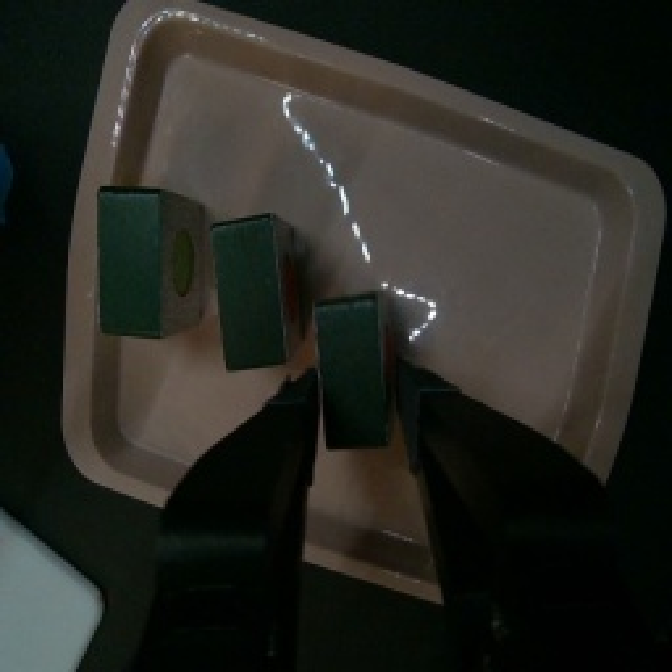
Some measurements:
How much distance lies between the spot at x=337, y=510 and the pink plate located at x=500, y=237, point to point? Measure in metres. 0.107 metres.
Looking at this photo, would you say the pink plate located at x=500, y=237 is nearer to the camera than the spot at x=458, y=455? No.
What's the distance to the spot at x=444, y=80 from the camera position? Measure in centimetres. 15.8 centimetres.
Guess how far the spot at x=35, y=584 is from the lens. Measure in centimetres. 18.3 centimetres.
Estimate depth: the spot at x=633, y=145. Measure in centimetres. 15.7 centimetres.
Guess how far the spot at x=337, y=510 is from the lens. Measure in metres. 0.174 metres.
